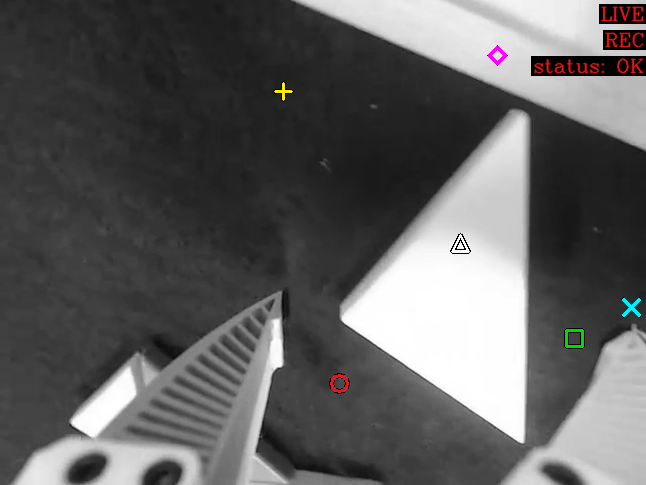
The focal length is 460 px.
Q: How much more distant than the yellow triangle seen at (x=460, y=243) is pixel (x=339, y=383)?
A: 2.5 centimetres.
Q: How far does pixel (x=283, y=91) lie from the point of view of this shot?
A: 10.7 centimetres.
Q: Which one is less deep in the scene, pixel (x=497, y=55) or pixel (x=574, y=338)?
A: Pixel (x=497, y=55).
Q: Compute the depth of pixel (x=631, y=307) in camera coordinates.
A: 12.4 centimetres.
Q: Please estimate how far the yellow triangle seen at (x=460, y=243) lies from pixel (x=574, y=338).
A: 4.7 centimetres.
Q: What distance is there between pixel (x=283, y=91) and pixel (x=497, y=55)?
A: 4.7 centimetres.
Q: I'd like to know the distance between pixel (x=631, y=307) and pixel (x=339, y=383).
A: 8.4 centimetres.
